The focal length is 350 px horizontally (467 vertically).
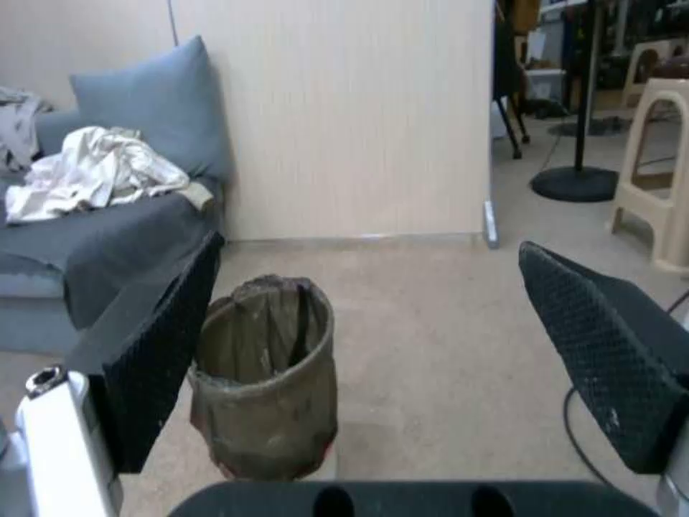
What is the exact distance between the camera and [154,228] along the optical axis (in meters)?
1.216

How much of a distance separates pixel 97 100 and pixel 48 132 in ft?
1.212

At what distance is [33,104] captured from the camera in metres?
1.656

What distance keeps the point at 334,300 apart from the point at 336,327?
5.21 inches

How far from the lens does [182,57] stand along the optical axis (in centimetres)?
137.9

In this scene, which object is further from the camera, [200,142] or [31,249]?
[200,142]

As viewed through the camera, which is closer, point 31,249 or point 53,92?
point 31,249

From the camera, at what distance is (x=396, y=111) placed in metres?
1.383

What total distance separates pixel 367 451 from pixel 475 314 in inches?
19.29

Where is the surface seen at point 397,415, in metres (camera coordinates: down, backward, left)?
(0.253, -0.754, -0.115)

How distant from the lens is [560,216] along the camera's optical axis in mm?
1492

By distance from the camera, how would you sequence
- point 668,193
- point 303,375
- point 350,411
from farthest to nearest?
point 668,193 > point 350,411 > point 303,375

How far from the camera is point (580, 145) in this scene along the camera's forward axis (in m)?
1.680

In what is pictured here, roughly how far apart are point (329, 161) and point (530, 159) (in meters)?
1.515

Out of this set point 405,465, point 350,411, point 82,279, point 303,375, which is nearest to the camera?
point 303,375

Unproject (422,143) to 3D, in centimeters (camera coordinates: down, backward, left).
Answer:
(-34.4, -139.5, -30.9)

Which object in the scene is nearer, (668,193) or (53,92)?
(668,193)

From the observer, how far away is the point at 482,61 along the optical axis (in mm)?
1269

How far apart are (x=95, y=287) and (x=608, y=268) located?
5.197ft

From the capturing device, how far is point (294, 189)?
1.571 m

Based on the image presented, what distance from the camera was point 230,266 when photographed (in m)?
1.501

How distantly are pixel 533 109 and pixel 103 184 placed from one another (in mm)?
3606

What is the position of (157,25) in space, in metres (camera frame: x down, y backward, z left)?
(-0.760, -1.505, 0.811)
